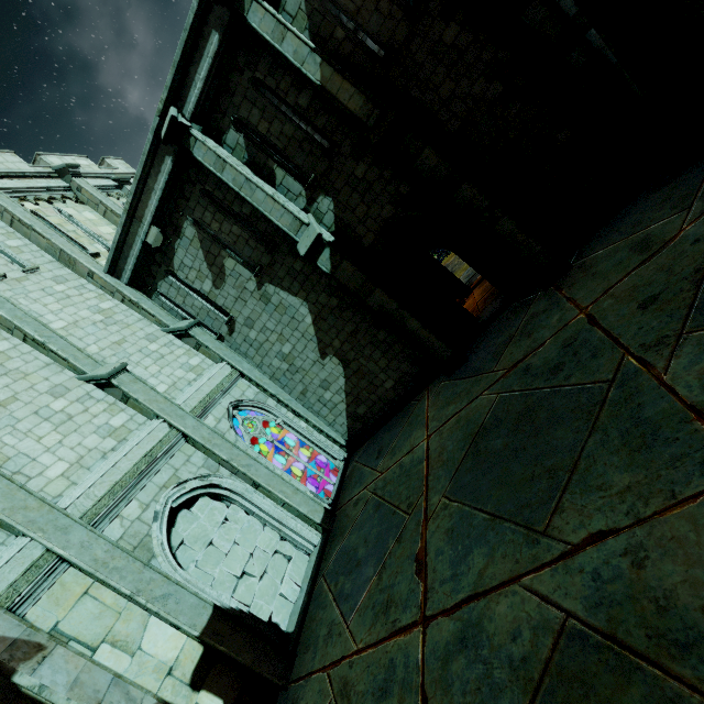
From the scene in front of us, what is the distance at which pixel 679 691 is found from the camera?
102 inches

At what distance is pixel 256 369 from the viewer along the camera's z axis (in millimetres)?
12383

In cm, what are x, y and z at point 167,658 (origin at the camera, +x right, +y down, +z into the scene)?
(-327, 544, 625)

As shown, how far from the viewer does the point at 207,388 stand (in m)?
10.7

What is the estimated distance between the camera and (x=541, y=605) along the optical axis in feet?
12.5

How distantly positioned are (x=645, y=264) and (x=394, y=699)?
299 inches

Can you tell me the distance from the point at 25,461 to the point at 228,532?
4490mm

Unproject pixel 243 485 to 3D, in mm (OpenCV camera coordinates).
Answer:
(-2893, 3568, 9398)

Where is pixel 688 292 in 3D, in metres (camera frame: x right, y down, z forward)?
(4.64, -0.83, 4.86)

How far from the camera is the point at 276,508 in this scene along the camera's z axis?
9.54 m

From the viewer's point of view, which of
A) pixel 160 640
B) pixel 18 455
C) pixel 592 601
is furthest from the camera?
pixel 18 455

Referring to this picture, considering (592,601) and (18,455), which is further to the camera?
(18,455)

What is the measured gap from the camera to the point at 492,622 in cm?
416

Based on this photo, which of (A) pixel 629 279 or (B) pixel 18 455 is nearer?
(A) pixel 629 279

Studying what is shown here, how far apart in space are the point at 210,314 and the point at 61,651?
878cm

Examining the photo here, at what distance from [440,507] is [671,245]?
19.1ft

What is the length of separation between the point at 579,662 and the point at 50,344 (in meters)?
11.5

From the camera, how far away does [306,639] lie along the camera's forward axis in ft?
23.9

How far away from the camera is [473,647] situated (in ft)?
13.6

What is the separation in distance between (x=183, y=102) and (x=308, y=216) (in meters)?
4.18

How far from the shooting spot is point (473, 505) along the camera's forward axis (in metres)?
5.69

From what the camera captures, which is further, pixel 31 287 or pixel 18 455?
pixel 31 287

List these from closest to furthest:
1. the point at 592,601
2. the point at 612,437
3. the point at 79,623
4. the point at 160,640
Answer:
the point at 592,601 < the point at 612,437 < the point at 79,623 < the point at 160,640
